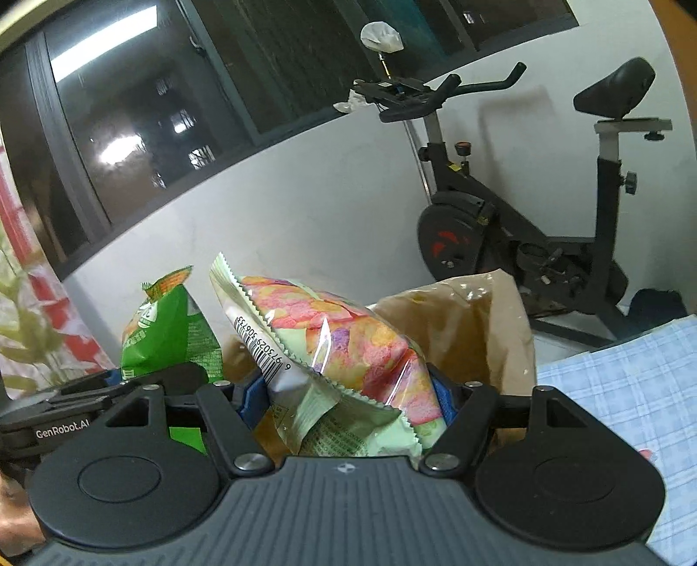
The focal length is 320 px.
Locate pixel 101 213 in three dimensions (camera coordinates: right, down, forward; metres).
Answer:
(-1.018, -0.341, 1.052)

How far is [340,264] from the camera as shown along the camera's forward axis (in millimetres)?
1304

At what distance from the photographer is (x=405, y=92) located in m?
0.978

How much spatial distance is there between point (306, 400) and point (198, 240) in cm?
109.8

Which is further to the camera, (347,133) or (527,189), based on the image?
(347,133)

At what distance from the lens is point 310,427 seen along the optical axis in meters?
0.107

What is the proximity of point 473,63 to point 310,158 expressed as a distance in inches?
28.98

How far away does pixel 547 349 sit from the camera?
3.438ft

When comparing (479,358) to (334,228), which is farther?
(334,228)

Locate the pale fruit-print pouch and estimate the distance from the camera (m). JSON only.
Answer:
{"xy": [340, 362], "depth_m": 0.116}

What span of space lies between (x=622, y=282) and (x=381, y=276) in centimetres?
95.5

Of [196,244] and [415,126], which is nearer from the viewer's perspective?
[196,244]

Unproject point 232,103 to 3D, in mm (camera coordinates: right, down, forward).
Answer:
(-502, -844, 1203)

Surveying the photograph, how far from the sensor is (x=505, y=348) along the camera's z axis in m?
0.163

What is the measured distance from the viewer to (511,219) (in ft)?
3.042

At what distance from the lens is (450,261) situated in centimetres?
123.7

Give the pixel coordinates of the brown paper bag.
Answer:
(492, 331)

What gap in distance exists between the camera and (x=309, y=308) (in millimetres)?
132
